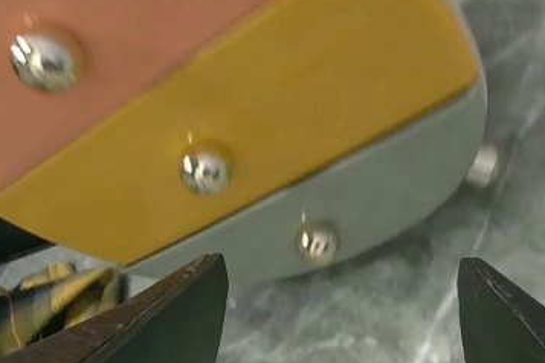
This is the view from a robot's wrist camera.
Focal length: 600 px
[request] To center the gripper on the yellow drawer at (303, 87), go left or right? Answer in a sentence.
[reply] With the gripper as reference, the yellow drawer at (303, 87) sits to the left.
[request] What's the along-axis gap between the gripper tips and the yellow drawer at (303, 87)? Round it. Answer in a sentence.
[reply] The along-axis distance from the fingertips to the yellow drawer at (303, 87) works out to 9 cm.
